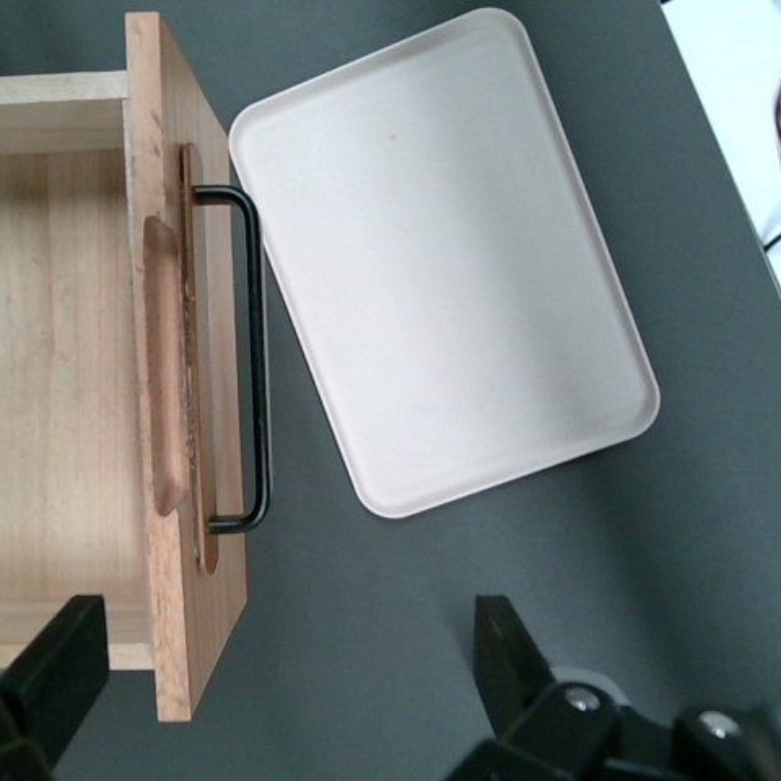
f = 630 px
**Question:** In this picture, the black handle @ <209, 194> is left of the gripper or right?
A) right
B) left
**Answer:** B

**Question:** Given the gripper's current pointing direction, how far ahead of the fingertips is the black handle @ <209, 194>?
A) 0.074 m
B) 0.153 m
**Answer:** B

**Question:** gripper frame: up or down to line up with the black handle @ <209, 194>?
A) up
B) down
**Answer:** A

